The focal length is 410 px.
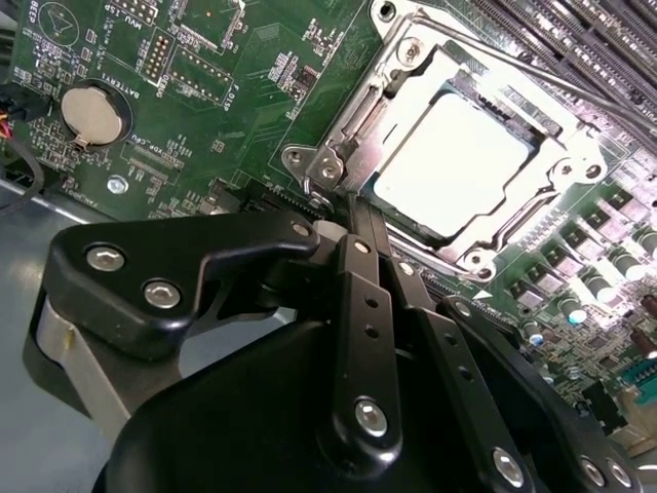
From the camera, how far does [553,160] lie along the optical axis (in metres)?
0.140

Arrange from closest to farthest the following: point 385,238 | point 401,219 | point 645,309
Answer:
point 385,238 → point 401,219 → point 645,309

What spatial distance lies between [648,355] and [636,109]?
115 millimetres

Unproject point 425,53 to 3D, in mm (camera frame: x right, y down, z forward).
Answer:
(30, -58, 124)

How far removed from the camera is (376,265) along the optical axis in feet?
0.367

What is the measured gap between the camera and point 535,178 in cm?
14.3

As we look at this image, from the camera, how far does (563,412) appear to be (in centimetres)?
8.8

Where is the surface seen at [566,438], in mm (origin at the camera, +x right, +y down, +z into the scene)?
(47, 38, 80)

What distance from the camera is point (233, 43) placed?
12.9cm

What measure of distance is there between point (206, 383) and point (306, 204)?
102 mm

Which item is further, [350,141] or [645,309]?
[645,309]

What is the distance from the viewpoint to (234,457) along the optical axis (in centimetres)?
5.6

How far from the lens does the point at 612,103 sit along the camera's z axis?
0.133m

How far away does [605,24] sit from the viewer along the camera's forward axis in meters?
0.120

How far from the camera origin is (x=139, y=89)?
5.41 inches

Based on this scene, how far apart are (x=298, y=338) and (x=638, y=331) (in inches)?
7.31

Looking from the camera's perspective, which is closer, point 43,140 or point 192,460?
point 192,460

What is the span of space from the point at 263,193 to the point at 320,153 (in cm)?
2.6

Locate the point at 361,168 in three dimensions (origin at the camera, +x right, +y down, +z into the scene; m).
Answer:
(0.012, -0.026, 0.143)

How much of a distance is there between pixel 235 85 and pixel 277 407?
0.355 feet

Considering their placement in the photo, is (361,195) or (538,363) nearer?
(361,195)

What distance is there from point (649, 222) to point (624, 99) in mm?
55

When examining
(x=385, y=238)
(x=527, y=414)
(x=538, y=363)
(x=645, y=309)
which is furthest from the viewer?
(x=538, y=363)
